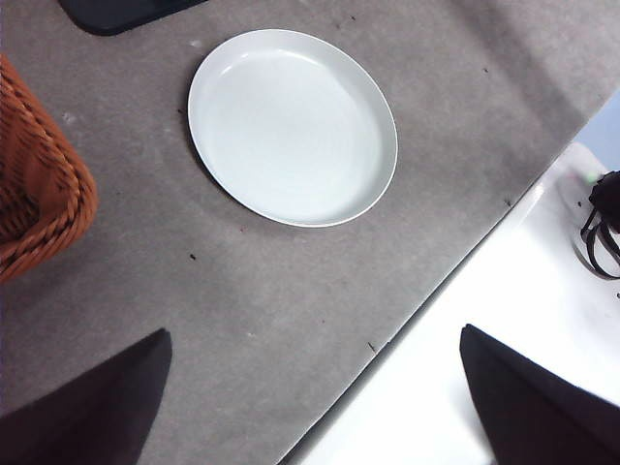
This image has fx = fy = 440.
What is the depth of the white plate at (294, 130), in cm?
37.4
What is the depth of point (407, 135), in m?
0.440
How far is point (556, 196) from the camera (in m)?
0.487
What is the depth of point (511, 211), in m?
0.457
